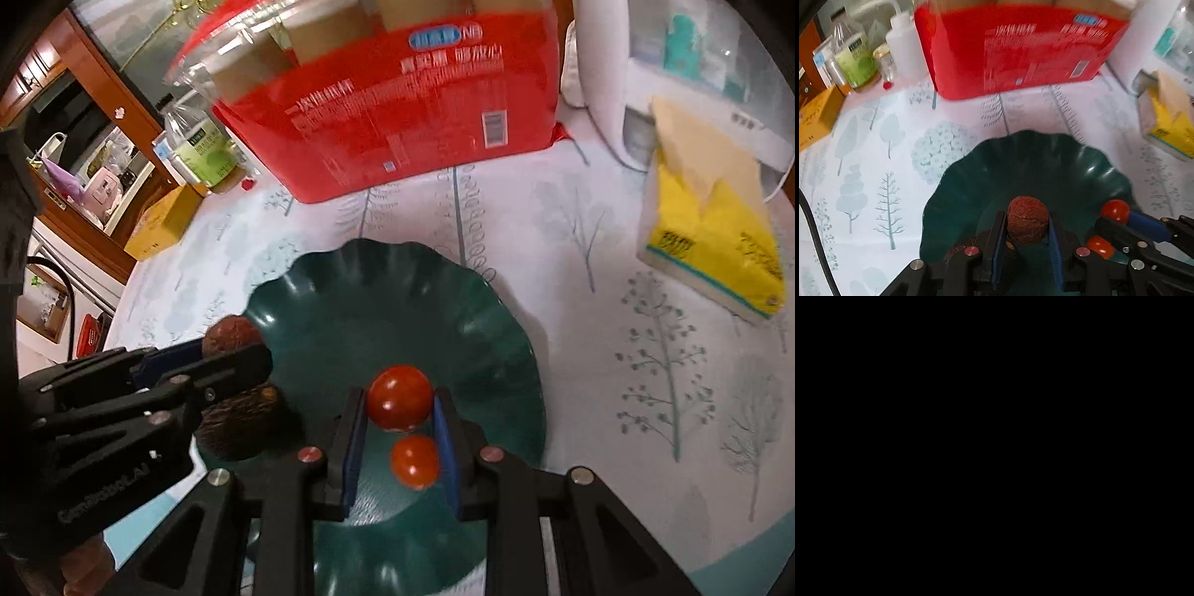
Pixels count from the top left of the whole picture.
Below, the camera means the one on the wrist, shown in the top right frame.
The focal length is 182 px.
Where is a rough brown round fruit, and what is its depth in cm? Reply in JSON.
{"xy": [1027, 222], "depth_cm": 10.2}
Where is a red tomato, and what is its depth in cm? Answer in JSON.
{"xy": [1115, 210], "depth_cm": 13.8}
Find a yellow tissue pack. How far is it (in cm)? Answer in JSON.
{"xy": [1169, 119], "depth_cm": 21.7}
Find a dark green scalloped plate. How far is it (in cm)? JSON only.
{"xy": [1025, 160], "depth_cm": 20.1}
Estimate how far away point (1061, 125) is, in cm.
24.4
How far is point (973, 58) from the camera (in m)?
0.17
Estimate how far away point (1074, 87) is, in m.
0.28
